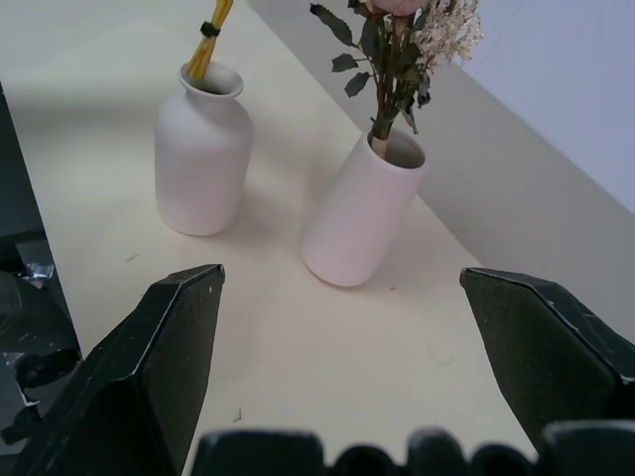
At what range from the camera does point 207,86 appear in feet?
0.973

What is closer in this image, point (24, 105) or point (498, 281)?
point (498, 281)

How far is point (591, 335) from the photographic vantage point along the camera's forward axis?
64 millimetres

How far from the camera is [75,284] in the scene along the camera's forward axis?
29.7cm

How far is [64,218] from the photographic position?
1.076ft

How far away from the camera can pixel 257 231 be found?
0.389m

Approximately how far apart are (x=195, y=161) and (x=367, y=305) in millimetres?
204

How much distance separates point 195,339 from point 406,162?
264 mm

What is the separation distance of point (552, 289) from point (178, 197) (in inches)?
11.71

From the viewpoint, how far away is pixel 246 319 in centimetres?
32.7

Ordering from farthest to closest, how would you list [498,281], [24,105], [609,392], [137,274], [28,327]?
[28,327] → [24,105] → [137,274] → [498,281] → [609,392]

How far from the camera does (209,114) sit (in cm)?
27.6

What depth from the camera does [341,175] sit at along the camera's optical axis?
1.038 feet

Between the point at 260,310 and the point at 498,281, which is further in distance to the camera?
the point at 260,310

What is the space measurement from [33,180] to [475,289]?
0.380 metres

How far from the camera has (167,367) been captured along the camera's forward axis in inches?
2.56

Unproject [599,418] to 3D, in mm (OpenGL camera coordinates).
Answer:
(44, -28, -60)

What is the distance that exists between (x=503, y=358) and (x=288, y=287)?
11.18 inches

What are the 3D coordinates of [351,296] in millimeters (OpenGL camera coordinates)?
(37, -57, -378)

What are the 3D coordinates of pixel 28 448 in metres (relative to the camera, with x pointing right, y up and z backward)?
(-0.036, -0.027, -0.048)

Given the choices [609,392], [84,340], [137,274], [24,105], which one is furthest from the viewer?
[24,105]

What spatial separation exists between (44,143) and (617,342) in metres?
0.446

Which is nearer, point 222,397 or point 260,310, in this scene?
point 222,397
